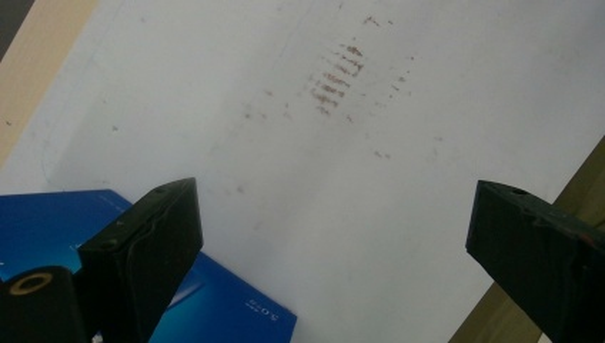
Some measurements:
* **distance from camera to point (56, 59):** 0.342m.
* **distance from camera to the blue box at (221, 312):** 0.254m.
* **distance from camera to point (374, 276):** 0.311m.
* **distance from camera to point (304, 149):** 0.314m.
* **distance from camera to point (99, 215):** 0.280m.
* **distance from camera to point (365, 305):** 0.313m.
